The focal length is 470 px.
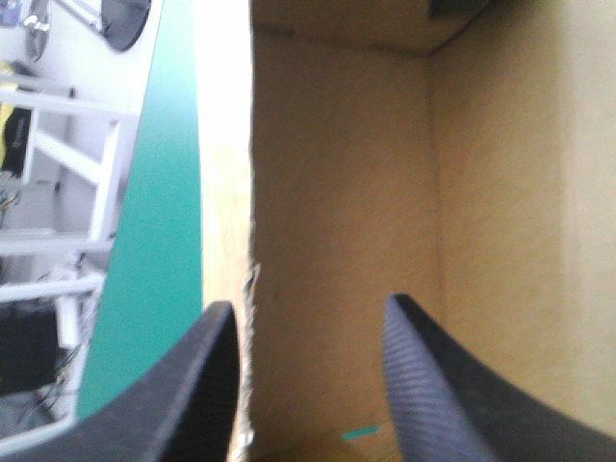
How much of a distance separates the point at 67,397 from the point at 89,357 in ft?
7.024

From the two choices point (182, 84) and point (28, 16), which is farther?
point (28, 16)

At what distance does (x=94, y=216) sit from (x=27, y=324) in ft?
2.192

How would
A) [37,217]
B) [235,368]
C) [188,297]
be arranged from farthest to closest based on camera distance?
[37,217] > [188,297] > [235,368]

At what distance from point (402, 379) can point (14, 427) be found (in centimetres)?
354.3

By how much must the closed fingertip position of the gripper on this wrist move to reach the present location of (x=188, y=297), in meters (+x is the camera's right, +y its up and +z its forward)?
(-0.147, -0.082, 0.478)

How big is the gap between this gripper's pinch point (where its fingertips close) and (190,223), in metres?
0.501

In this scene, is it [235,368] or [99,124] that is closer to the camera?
[235,368]

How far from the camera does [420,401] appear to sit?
8.7 cm

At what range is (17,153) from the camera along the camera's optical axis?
336.7 cm

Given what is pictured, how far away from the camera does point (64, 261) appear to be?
2.864 meters

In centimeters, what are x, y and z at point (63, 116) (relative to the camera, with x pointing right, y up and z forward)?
(-156.1, 58.7, 310.9)

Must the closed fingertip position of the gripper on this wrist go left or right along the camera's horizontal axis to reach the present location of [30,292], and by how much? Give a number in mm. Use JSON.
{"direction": "left", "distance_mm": 1326}

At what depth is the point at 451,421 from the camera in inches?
2.74

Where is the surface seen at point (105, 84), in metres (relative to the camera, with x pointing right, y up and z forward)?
(-1.209, 0.750, 2.916)

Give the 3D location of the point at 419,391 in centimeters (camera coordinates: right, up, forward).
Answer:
(2.1, -3.4, 8.8)

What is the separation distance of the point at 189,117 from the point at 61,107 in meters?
1.772

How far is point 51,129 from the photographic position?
3196mm

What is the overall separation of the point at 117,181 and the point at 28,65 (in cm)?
202.6

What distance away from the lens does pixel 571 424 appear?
0.214ft

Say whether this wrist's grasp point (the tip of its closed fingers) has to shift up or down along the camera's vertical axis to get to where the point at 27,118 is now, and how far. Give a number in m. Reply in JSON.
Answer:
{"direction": "up", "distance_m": 0.650}

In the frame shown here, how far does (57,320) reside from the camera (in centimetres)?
260.2

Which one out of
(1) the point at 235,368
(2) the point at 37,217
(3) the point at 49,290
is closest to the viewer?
(1) the point at 235,368

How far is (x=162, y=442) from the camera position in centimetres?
6.4

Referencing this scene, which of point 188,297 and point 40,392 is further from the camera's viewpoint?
point 40,392

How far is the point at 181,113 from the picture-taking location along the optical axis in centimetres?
61.9

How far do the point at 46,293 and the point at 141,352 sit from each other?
203.4cm
